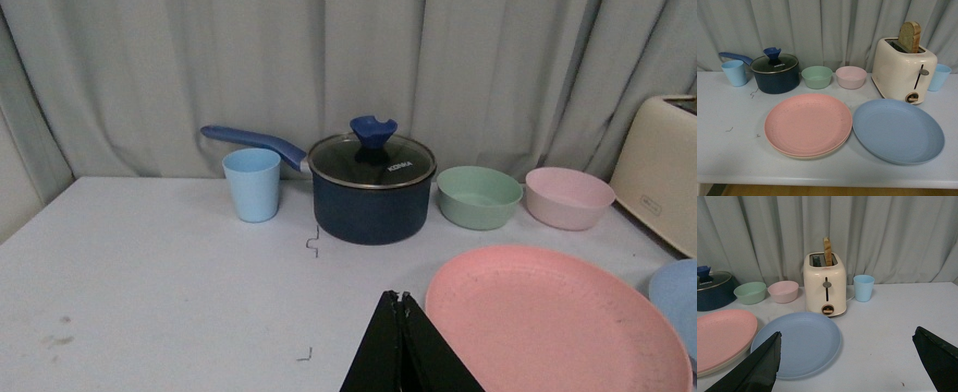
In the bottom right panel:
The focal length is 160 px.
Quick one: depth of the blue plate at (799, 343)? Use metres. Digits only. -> 0.438
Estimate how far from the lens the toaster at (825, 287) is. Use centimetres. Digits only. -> 47.6
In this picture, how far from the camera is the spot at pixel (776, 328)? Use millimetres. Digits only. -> 481
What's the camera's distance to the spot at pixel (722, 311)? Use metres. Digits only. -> 0.534
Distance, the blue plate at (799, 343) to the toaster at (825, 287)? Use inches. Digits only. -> 6.7
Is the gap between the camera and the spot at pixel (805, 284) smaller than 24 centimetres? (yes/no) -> No.
